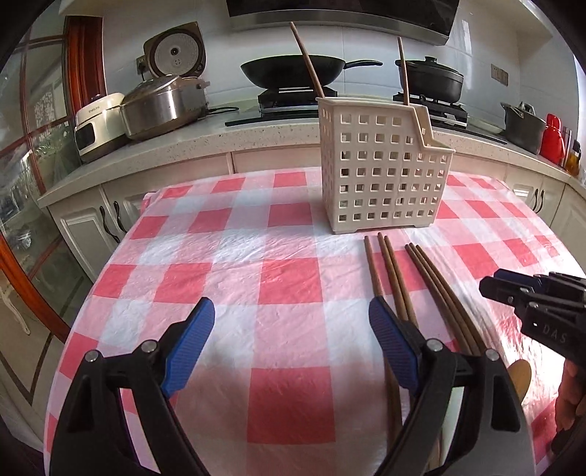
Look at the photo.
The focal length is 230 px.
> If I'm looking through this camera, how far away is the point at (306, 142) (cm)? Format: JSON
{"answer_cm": 38.1}
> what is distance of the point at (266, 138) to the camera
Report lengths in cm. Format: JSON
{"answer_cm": 37.6}
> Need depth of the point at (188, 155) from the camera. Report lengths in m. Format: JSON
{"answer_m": 0.387}
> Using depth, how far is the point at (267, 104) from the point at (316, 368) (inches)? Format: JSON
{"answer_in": 23.8}
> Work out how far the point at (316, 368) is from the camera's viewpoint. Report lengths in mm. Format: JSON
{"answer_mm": 143}
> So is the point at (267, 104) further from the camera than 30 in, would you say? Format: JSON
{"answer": false}
